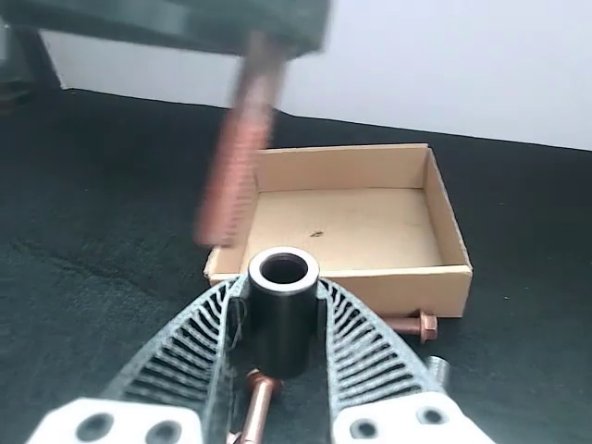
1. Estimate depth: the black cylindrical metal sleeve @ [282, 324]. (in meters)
0.117 m.
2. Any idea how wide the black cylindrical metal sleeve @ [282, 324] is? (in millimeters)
20 mm.
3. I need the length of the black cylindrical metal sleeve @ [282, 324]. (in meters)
0.042 m.
